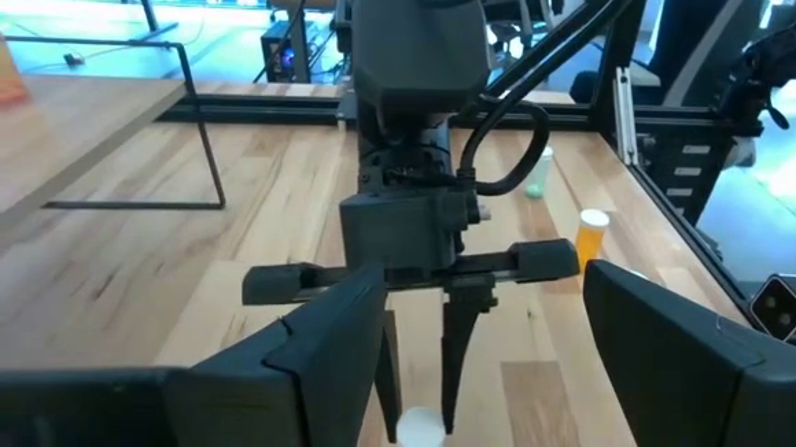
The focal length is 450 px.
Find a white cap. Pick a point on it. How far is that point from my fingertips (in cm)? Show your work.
Where the fingertips would meet: at (484, 282), depth ≈ 11.0 cm
White cap: at (419, 427), depth ≈ 24.0 cm
Forward = object depth − fingertip depth = 24.0 − 11.0 = 13.0 cm
Right of the fingertips ≈ -2.3 cm
Down from the fingertips ≈ 10.1 cm
Total distance = √(forward² + right² + down²) = √(13.0² + (-2.3)² + 10.1²) = 16.6 cm
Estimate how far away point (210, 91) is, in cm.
76.7
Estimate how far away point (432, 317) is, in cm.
38.6
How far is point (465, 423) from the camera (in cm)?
30.7
